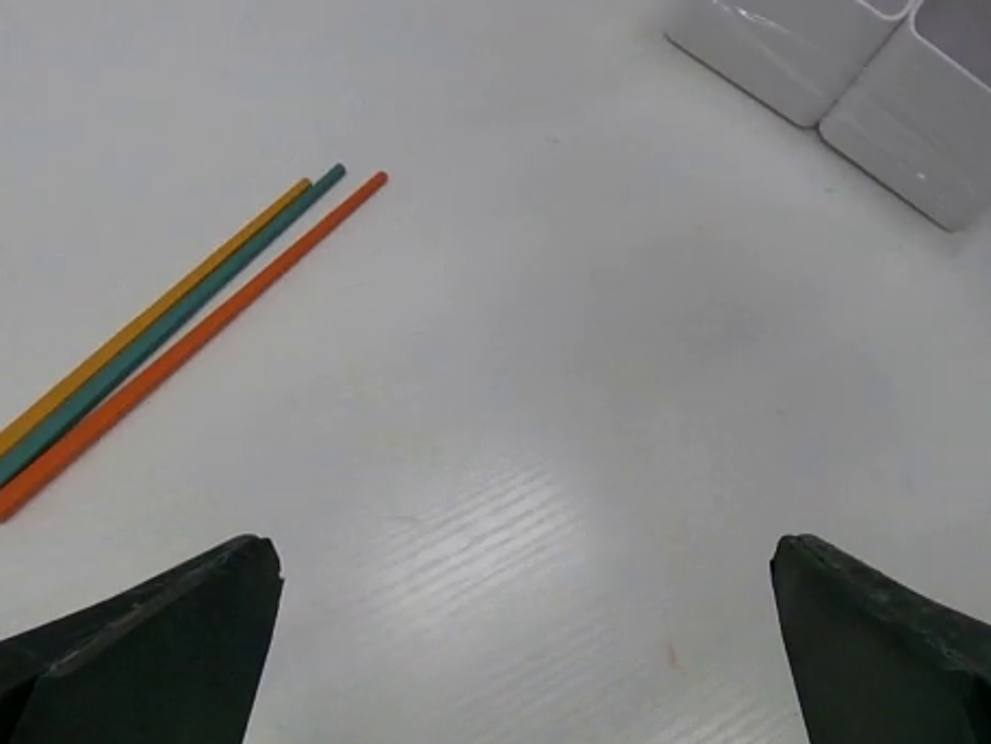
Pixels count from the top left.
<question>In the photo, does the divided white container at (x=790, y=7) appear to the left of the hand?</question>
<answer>No</answer>
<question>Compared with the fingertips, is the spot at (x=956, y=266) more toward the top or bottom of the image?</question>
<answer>Top</answer>
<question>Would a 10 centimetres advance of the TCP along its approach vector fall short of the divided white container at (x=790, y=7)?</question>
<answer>Yes</answer>
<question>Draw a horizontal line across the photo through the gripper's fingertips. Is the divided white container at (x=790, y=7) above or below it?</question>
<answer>Above</answer>
